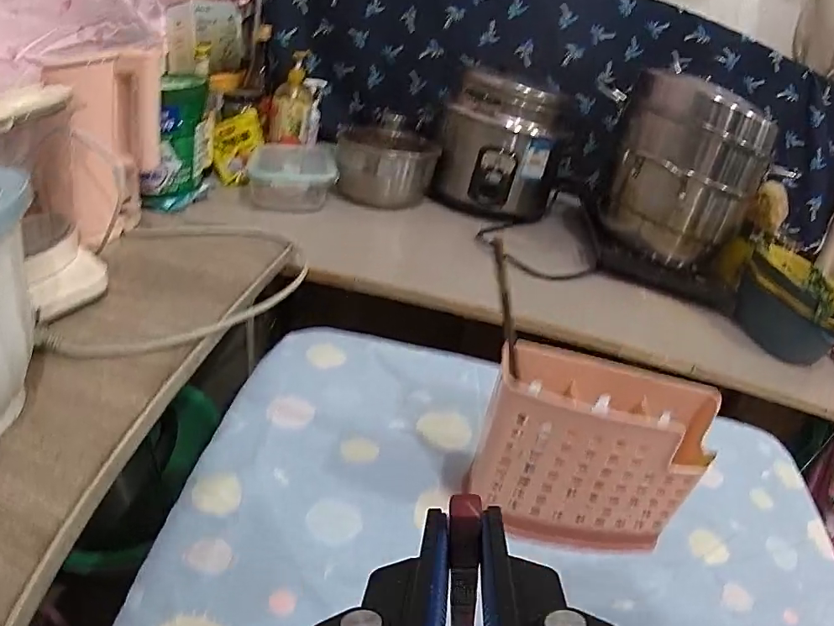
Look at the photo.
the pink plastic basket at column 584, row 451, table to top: 14 centimetres
